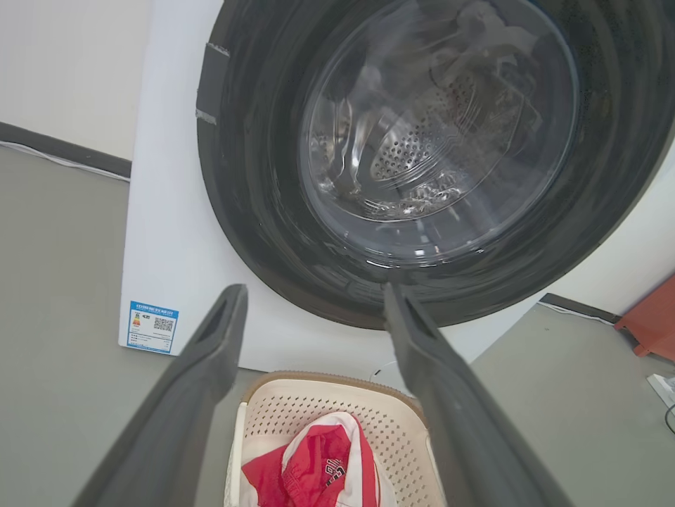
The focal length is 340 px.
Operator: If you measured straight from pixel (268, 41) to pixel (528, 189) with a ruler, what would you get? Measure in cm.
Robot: About 35.4 centimetres apart.
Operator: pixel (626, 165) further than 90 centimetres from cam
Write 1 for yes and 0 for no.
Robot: 0
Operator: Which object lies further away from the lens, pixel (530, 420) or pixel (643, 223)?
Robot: My answer is pixel (643, 223).
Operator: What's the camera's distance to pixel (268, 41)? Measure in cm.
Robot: About 31.0 centimetres.
